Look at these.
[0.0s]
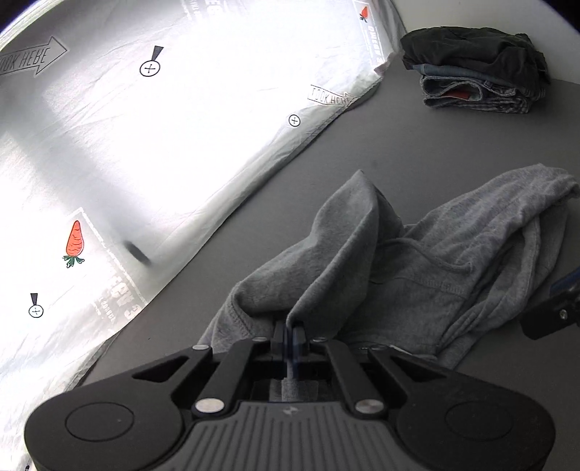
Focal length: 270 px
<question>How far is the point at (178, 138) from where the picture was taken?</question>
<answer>Approximately 35.0 centimeters</answer>
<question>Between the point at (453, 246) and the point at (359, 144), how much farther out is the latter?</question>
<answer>Approximately 24.9 centimeters</answer>
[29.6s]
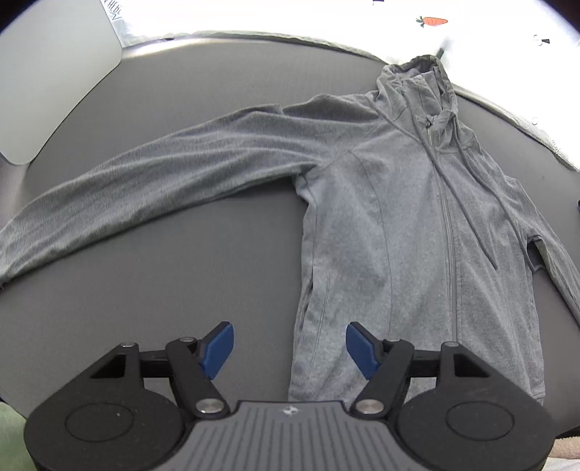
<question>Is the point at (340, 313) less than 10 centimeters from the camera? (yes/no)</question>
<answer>No</answer>
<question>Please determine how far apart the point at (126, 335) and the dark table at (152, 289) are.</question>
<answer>Approximately 5.3 centimeters</answer>
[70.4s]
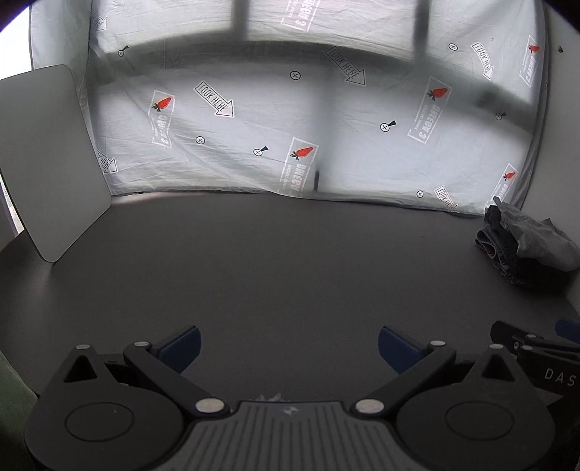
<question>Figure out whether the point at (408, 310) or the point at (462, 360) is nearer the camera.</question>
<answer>The point at (462, 360)</answer>
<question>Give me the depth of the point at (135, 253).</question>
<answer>Approximately 60.9 centimeters</answer>
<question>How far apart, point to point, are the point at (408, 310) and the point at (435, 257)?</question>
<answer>Approximately 25.9 centimeters</answer>
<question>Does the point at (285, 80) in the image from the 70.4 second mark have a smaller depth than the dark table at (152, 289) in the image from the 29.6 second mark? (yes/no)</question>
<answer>No</answer>
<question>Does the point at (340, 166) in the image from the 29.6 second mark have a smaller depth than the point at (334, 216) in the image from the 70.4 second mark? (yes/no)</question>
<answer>Yes</answer>
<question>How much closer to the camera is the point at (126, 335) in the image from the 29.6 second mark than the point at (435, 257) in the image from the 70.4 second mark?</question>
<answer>46.2 centimeters</answer>
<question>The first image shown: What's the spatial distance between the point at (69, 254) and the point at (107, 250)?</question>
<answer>Approximately 6.3 centimeters</answer>
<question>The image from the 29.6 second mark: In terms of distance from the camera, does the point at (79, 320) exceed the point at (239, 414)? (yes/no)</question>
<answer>Yes</answer>
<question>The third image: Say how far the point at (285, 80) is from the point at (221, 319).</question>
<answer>Approximately 66.2 centimeters</answer>
